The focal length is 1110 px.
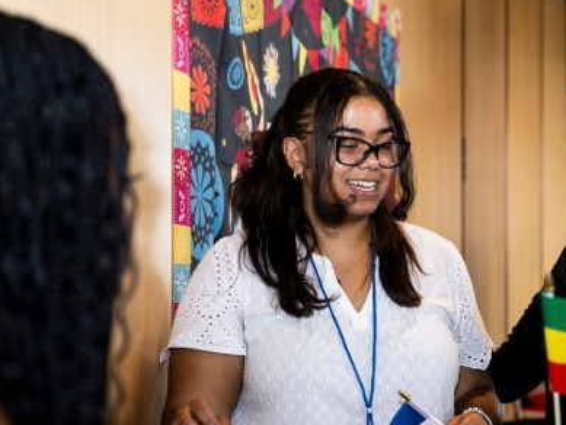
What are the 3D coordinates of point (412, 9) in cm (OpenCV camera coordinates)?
(55, -87, 476)

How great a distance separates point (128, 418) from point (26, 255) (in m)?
1.45

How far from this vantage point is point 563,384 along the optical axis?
165 centimetres

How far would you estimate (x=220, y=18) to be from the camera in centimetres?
279

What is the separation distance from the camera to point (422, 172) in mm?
4762

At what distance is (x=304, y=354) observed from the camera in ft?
7.58

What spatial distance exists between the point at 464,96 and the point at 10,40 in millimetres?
4953

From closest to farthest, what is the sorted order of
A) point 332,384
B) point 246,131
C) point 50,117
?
point 50,117
point 332,384
point 246,131

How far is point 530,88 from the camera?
8.20 m

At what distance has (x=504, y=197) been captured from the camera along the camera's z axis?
7025mm

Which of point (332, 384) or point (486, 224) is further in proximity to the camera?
point (486, 224)

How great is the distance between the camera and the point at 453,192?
17.9 feet

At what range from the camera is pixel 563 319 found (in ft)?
5.33

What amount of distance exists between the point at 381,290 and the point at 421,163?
2.34 meters

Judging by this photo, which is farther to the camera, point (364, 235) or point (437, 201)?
point (437, 201)

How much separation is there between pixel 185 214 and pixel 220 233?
205 millimetres

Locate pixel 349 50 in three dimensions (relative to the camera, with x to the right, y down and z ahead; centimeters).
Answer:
(22, -54, 373)

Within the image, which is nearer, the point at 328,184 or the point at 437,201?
the point at 328,184

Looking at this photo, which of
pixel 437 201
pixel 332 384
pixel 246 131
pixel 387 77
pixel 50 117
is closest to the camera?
pixel 50 117

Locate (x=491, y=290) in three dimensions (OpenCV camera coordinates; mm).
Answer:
(1241, 463, 6535)

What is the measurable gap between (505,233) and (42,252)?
6276 mm

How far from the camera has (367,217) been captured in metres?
2.57

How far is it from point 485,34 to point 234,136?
12.9ft
